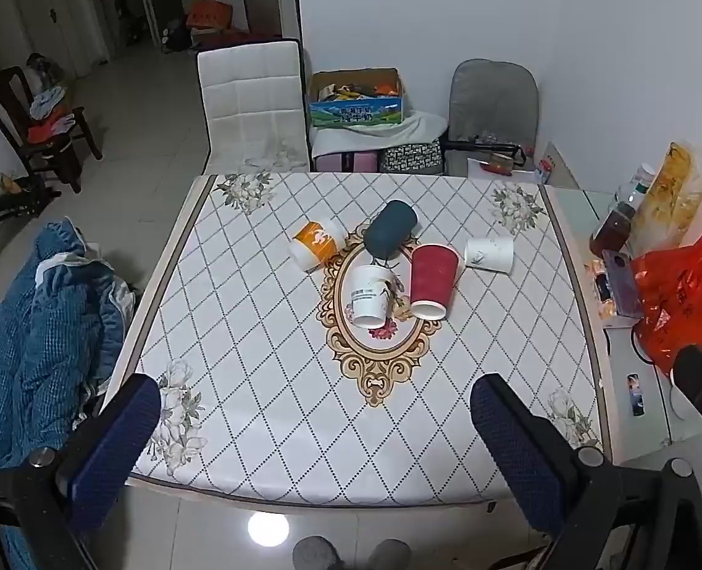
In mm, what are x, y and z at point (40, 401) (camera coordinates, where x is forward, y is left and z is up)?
(782, 877, -353)

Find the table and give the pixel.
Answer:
(249, 401)

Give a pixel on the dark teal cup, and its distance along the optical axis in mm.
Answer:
(391,227), 711 mm

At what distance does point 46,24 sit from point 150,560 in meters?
5.110

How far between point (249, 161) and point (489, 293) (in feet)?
3.657

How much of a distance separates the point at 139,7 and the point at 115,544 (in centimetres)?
544.0

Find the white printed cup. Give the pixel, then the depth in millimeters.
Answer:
(371, 295), 628 millimeters

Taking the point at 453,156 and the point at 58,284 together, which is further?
the point at 453,156

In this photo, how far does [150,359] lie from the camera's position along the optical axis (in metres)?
0.601

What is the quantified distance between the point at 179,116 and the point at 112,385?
8.515 ft

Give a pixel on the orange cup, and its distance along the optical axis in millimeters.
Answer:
(317, 242), 678 millimeters

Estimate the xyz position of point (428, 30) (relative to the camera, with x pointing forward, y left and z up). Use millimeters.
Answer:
(1213, -324, 976)

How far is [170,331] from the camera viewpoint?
2.091ft

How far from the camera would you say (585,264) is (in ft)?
2.436

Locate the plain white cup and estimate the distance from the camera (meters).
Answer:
(490, 255), 0.689 meters

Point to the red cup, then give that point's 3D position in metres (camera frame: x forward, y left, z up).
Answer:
(433, 279), at (0.636, -0.140, 0.008)

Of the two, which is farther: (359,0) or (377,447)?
(359,0)

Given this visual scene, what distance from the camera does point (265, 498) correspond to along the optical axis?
0.491 meters

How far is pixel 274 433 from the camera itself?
1.781ft

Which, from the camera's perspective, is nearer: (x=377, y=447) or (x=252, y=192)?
(x=377, y=447)

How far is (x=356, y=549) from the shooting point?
101.5 centimetres

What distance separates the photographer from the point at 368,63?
1350mm

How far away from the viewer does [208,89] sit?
1.270 metres
